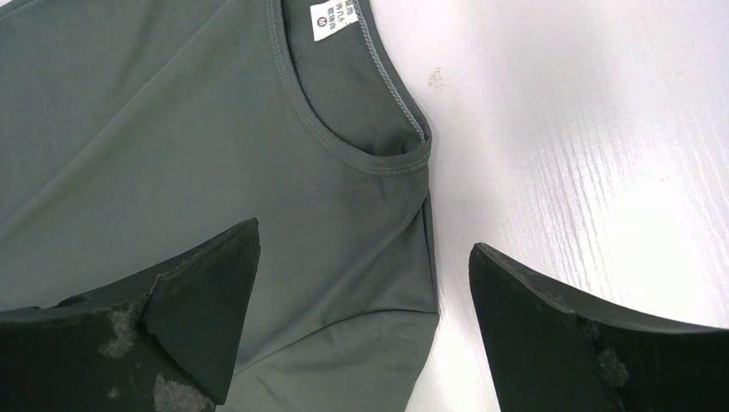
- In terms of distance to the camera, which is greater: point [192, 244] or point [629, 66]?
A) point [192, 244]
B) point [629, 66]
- A)
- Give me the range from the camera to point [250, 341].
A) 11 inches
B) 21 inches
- A)
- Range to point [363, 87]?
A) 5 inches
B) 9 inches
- B)
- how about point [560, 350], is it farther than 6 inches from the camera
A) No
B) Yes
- A)
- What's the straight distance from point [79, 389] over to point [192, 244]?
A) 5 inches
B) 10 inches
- B)
